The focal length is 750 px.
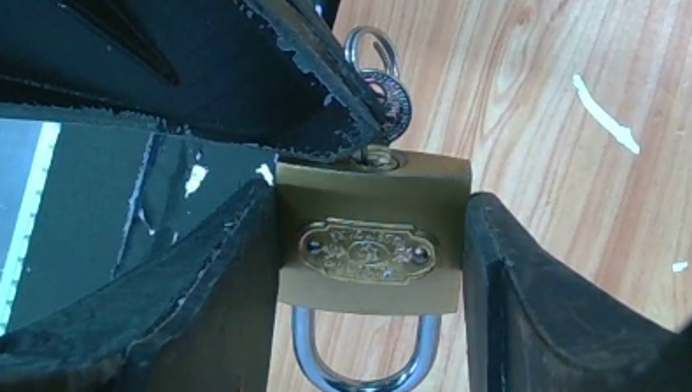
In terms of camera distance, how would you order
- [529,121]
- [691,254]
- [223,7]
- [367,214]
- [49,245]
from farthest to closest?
[49,245]
[529,121]
[691,254]
[367,214]
[223,7]

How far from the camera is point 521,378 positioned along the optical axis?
2.72 inches

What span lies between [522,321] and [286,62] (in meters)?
0.063

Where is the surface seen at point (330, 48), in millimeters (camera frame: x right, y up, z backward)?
(-3, 26, -131)

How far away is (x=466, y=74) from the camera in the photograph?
0.269 metres

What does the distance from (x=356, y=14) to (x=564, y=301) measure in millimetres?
219

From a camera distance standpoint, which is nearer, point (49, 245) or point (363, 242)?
point (363, 242)

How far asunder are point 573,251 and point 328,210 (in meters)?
0.138

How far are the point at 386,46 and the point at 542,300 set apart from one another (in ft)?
0.664

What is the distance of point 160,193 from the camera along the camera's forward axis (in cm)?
33.0

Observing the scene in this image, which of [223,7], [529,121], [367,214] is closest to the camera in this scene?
[223,7]

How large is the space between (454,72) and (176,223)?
0.137 meters

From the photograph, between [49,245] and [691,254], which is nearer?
[691,254]

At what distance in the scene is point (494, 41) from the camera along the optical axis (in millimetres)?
264

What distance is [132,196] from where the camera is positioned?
0.335 m

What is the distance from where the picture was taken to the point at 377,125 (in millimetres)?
135

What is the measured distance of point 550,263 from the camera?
0.338 ft

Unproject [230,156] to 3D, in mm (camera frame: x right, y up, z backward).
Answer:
(-47, 17, -316)

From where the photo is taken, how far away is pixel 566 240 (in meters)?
0.253

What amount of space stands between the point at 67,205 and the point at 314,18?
9.98 inches

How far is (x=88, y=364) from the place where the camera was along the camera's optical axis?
6.6 centimetres

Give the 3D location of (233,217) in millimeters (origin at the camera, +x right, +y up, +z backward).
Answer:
(-18, -3, -127)

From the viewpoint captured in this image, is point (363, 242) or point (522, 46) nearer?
point (363, 242)
